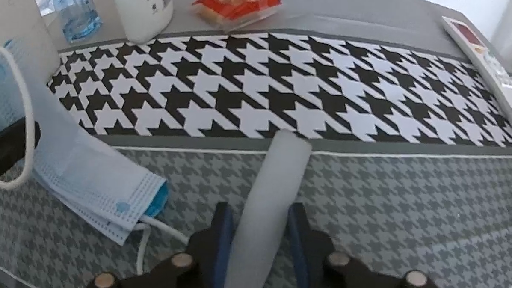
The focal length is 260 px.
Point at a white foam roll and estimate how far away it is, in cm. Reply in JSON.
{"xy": [274, 219], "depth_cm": 11.9}
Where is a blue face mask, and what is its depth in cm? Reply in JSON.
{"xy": [87, 176], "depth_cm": 12.5}
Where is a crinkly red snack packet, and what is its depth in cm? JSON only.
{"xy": [238, 7], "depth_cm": 21.5}
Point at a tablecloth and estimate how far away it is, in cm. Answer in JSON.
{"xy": [408, 185], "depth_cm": 13.8}
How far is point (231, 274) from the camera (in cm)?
10.4
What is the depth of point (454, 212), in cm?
12.6
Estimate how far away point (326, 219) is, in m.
0.128
